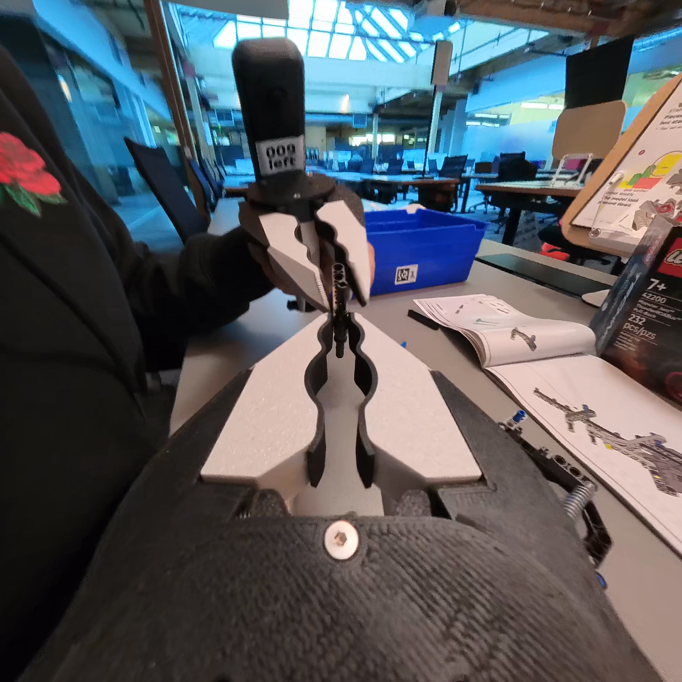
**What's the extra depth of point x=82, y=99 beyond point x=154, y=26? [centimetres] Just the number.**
63.7

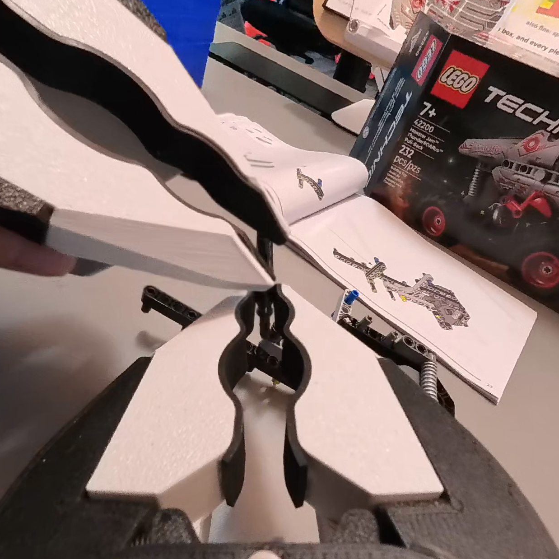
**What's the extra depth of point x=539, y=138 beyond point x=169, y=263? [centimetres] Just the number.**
19.3

